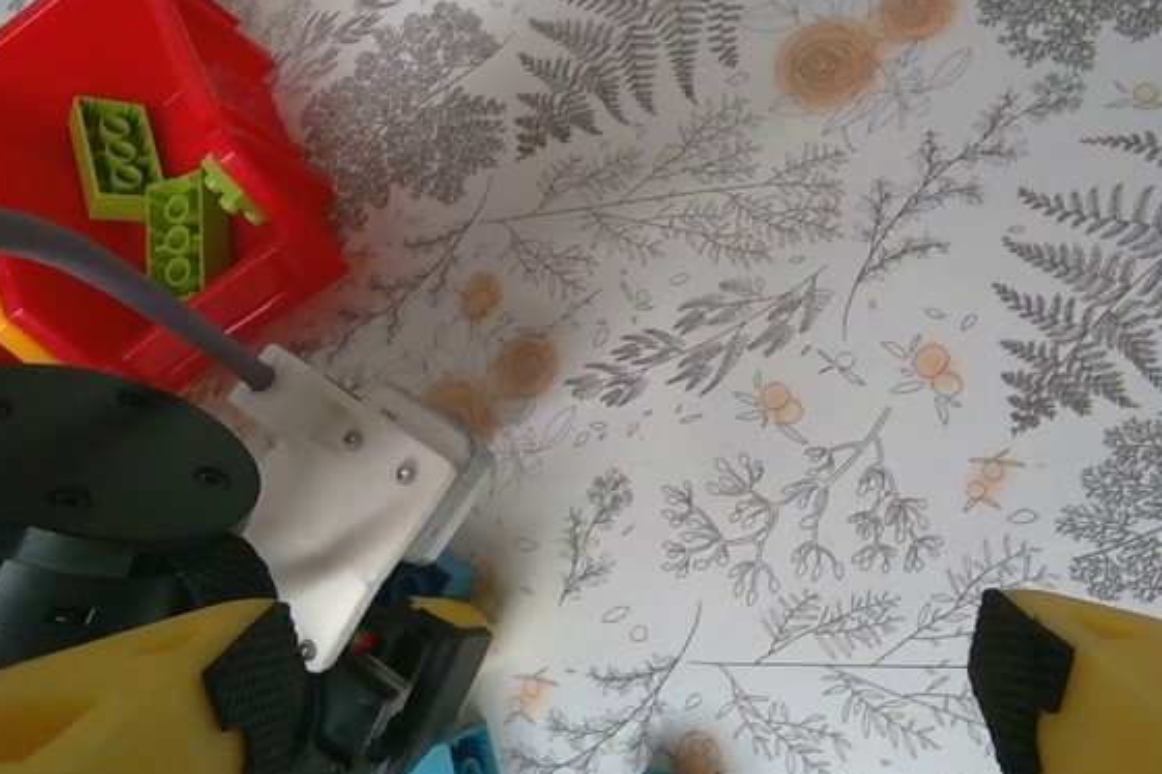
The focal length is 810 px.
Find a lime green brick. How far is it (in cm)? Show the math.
Position in the image: (114, 150)
Opposite edges: (77, 166), (154, 148)
Size in pixels = √((154 - 77)² + (166 - 148)²) = 79 px
Actual size ≈ 3.8 cm
Depth = focal length × actual size / size in pixels = 810 × 3.8 / 79 = 39.0 cm
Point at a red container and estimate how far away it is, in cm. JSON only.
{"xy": [125, 30], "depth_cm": 38.6}
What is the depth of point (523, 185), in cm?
36.0
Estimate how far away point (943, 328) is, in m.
0.296
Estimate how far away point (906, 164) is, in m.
0.313
